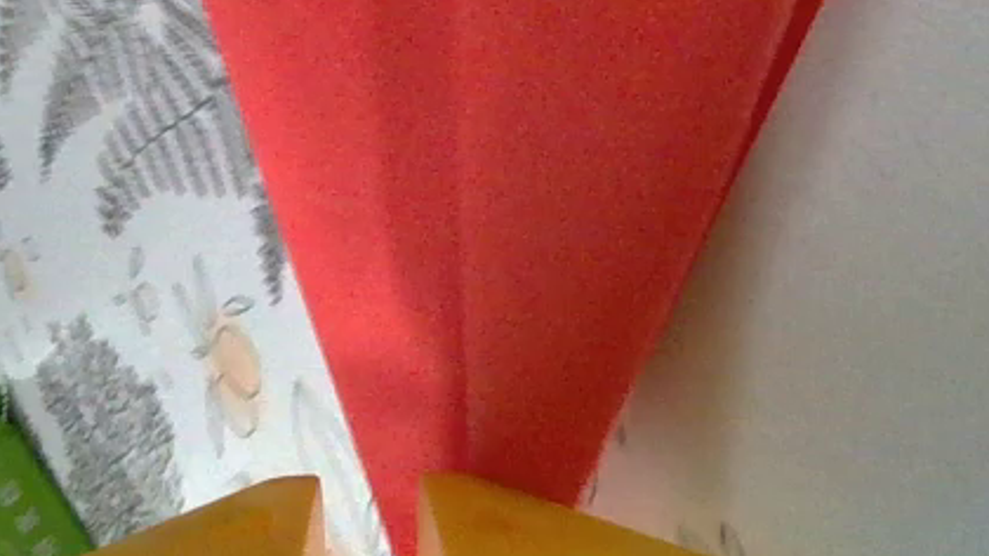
Q1. Hey, if I want the gripper to line up with the small green packet, should it head down or up in the picture?
A1. down

Q2. Is the small green packet left of the claw? Yes or no?
A2. yes

